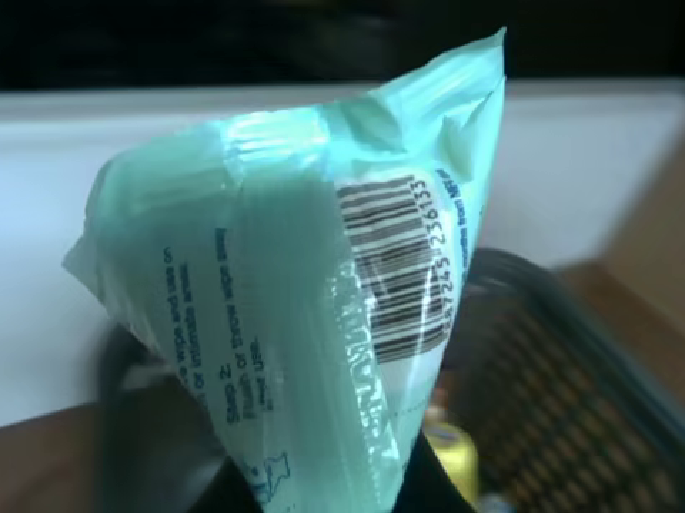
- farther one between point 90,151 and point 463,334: Point 463,334
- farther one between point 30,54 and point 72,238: Point 72,238
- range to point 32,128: 373 millimetres
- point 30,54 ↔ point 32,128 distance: 59 millimetres
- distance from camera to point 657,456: 382 millimetres
